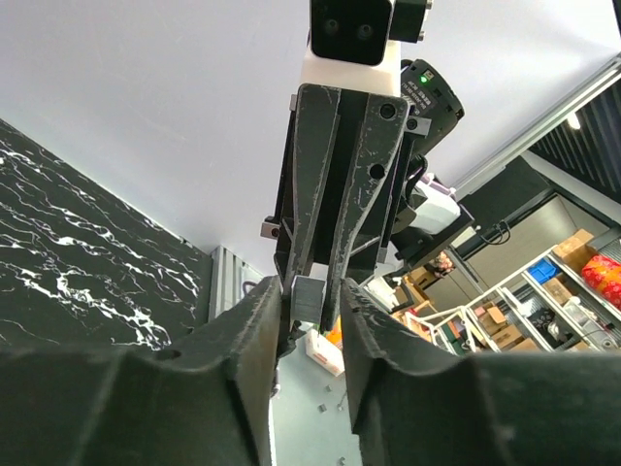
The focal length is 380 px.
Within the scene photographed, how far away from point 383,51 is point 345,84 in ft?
0.087

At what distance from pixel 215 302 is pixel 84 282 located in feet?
0.812

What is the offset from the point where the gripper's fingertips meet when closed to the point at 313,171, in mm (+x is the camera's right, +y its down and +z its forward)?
(3, -52, 40)

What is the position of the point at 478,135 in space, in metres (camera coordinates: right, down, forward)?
(0.383, -0.232, 0.862)

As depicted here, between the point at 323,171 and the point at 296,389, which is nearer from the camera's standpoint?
the point at 323,171

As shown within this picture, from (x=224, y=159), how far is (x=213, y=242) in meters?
0.208

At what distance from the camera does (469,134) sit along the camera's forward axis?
2.799 ft

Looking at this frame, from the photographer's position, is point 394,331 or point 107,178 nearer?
point 394,331

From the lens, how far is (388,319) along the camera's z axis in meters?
0.098

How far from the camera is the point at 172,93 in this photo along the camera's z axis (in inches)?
26.72

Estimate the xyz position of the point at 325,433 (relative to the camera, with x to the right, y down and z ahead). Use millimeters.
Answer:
(26, 380, 727)

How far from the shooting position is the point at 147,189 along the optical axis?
763 mm

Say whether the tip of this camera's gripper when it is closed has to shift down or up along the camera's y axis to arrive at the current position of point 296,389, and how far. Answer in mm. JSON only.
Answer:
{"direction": "down", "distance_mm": 284}

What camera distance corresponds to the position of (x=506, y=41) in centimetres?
74.3

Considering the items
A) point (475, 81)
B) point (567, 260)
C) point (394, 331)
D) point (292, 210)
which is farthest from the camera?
point (567, 260)

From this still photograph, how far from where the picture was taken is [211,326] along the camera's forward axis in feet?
0.303

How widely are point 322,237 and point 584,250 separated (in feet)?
14.312

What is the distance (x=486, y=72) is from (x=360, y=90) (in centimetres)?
70.8

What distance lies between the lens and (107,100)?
2.173 feet

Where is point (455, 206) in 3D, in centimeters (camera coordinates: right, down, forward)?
(20.0, -4.2, 52.5)

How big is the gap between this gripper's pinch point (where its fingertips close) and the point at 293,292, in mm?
10

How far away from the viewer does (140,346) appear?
525 millimetres

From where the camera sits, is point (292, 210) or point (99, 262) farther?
point (99, 262)

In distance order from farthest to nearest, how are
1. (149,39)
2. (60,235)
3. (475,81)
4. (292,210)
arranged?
(475,81) > (149,39) > (60,235) > (292,210)

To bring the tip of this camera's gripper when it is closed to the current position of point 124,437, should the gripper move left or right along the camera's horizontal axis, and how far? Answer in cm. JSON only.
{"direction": "left", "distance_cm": 1.8}

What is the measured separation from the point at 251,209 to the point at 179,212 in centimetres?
15.3

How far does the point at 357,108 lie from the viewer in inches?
8.13
